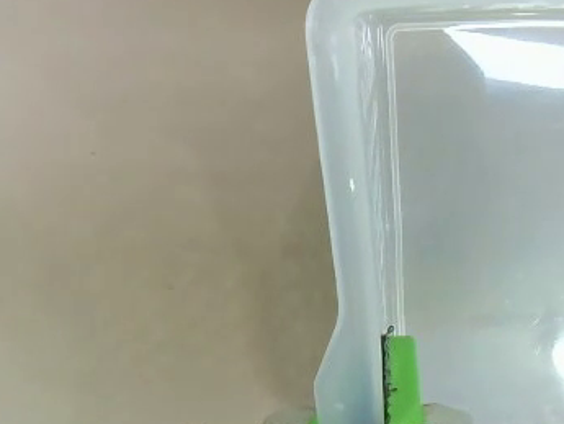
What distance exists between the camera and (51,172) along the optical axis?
191mm

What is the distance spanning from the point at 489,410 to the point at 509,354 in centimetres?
2.5

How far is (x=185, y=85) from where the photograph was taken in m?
0.17

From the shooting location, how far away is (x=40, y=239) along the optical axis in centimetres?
20.1

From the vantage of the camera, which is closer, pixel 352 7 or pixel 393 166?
pixel 352 7

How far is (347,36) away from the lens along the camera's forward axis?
0.435 feet

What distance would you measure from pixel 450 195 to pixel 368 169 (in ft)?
0.14

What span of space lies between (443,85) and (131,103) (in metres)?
0.09

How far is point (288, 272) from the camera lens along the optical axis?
0.630 feet

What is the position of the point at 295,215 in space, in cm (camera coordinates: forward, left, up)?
(18.4, -0.4, -0.1)

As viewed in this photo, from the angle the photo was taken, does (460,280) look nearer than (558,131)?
No

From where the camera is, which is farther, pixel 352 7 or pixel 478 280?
pixel 478 280

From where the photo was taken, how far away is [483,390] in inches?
7.71

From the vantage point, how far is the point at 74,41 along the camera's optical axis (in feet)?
0.57

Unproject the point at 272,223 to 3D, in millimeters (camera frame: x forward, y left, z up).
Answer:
(186, 3, -4)

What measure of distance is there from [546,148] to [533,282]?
4.5cm

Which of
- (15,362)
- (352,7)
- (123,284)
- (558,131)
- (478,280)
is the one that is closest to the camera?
(352,7)

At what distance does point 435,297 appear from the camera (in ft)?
0.61

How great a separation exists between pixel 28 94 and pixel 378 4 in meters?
0.12

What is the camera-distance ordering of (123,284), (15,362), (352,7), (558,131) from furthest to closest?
1. (15,362)
2. (123,284)
3. (558,131)
4. (352,7)

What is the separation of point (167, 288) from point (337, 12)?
0.370 ft

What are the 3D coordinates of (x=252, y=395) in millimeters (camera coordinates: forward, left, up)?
(214, 12, -68)

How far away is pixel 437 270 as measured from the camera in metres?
0.18
